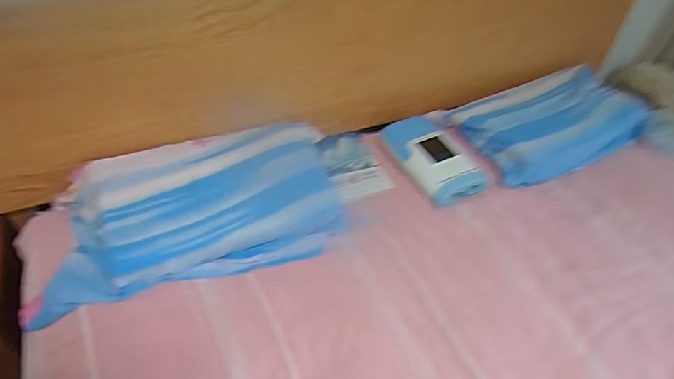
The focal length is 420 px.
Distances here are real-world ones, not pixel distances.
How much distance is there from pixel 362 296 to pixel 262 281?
0.682 feet

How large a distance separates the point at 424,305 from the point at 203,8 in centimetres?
71.7

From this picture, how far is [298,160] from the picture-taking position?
3.287 ft

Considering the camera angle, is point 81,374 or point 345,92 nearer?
point 81,374

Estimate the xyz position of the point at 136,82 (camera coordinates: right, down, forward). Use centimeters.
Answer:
(-40.1, -21.3, 85.1)

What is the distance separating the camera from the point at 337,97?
1125 mm

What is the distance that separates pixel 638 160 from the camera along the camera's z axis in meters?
1.184

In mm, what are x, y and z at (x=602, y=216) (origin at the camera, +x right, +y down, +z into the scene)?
(663, 69, 1065)

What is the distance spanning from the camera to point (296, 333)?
31.47 inches

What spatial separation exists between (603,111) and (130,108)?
1.250 m

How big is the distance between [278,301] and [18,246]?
1.927ft

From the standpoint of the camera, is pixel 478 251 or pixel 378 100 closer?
pixel 478 251

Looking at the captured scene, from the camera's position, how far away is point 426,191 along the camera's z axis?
1052 millimetres

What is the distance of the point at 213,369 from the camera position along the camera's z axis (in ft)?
2.368

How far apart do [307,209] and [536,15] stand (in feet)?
2.818

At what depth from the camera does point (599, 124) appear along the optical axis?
3.958 feet

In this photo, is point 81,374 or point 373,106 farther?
point 373,106

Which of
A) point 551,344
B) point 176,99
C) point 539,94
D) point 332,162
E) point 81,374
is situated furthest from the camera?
point 539,94

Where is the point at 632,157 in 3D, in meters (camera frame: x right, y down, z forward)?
(0.819, -0.086, 1.186)

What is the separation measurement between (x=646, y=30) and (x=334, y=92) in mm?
1314

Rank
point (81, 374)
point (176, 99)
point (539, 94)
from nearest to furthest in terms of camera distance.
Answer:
point (81, 374) → point (176, 99) → point (539, 94)

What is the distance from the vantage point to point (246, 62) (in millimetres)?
953

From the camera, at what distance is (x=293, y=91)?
1.063m
